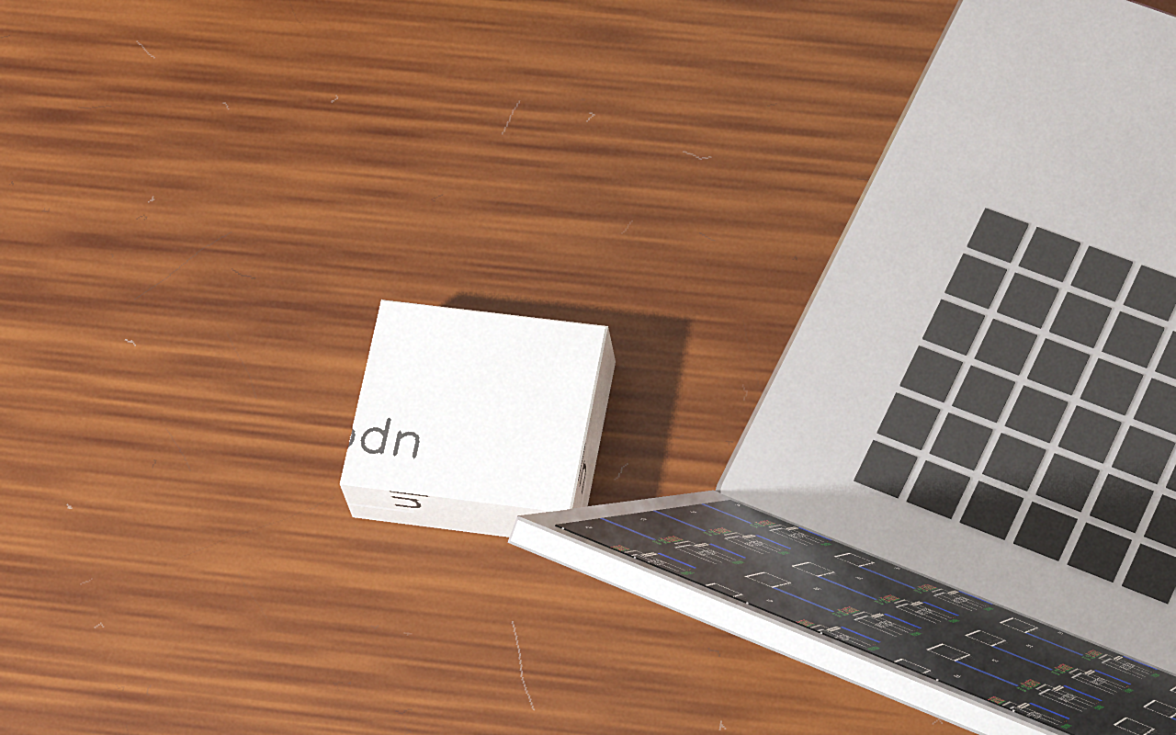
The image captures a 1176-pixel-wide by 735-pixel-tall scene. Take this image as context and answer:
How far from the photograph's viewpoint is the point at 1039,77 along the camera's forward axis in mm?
1290

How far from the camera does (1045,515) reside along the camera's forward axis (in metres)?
1.217

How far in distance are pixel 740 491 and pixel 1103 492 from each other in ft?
0.392

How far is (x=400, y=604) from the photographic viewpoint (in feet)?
4.067

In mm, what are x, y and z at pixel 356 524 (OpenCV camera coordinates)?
(-78, 53, 1254)

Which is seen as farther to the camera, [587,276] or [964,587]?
[587,276]

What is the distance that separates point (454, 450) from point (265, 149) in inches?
6.16

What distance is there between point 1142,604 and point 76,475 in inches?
14.35

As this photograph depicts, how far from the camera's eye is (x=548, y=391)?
1.237 metres

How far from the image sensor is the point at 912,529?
48.04 inches

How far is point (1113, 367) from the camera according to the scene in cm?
123.7

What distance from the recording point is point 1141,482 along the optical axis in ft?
4.000

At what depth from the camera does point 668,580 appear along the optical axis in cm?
101.8

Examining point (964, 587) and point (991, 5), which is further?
point (991, 5)

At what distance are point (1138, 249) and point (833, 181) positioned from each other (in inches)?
4.34

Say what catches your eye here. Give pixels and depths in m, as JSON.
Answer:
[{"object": "box", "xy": [476, 418], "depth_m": 1.235}]

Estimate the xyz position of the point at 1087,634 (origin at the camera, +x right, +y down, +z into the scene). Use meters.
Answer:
(0.161, 0.086, 1.198)
